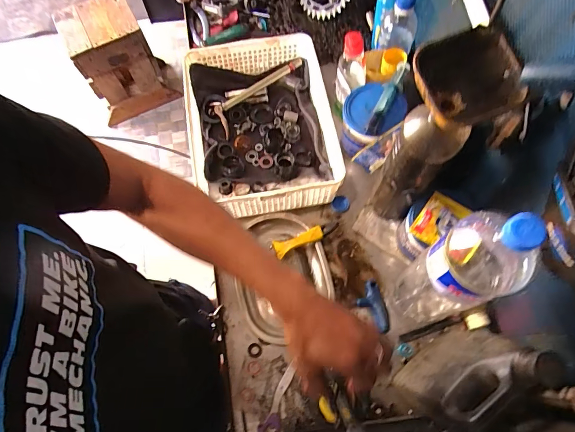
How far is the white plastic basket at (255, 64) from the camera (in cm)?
64.6
